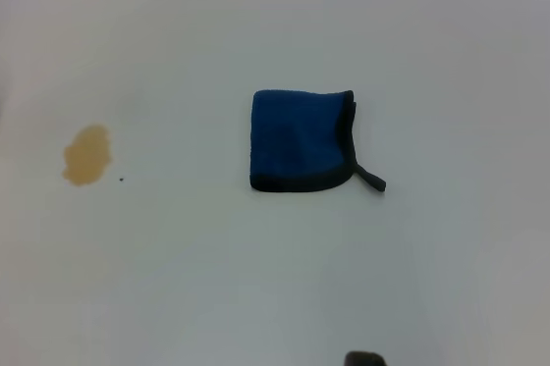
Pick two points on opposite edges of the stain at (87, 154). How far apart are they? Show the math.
True size ≈ 4.5 cm
Opposite edges: (65, 157), (109, 152)
Size in pixels = √((109 - 65)² + (157 - 152)²) = 44 px
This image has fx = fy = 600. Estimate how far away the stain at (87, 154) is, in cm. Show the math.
Depth = focal length × true size / size in pixels = 600 × 4.5 / 44 = 61.4 cm
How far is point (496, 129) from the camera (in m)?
0.609
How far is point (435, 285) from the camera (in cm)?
51.9
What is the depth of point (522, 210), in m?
0.556
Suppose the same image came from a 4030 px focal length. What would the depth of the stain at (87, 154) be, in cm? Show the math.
Depth = focal length × true size / size in pixels = 4030 × 4.5 / 44 = 412.2 cm
